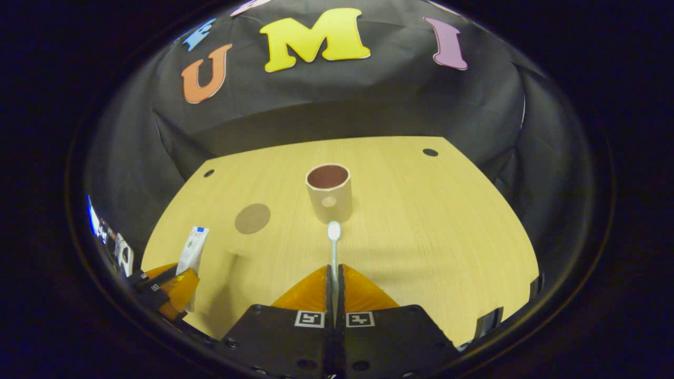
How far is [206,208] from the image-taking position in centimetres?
41.0

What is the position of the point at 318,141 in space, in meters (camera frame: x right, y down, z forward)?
(-0.058, -0.279, 0.619)

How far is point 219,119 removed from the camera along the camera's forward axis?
52.1cm

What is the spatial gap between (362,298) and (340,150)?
1.712 feet

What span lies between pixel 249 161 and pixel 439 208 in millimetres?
634

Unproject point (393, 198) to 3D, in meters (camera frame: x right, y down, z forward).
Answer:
(0.127, -0.018, 0.353)

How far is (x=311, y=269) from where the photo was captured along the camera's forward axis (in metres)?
0.259

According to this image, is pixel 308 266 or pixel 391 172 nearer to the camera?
pixel 308 266

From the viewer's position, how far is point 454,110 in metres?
0.463

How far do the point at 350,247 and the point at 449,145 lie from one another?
1.896 feet

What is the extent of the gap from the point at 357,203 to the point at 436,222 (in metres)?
0.168

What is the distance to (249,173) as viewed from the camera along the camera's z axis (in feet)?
1.676

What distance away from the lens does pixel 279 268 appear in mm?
264

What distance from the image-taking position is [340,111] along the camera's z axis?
51.8cm

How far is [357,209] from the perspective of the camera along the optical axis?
0.344 m

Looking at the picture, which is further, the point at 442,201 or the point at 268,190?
the point at 268,190

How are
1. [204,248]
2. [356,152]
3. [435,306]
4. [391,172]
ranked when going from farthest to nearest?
[356,152] → [391,172] → [204,248] → [435,306]

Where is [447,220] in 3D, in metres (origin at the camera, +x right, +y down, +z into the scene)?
(0.226, 0.033, 0.290)

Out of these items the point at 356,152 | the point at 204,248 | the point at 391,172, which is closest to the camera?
the point at 204,248

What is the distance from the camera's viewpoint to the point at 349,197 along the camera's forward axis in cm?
29.1

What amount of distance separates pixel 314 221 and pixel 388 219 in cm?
14.2

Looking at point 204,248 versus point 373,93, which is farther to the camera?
point 373,93

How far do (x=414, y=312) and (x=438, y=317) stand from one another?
0.193m
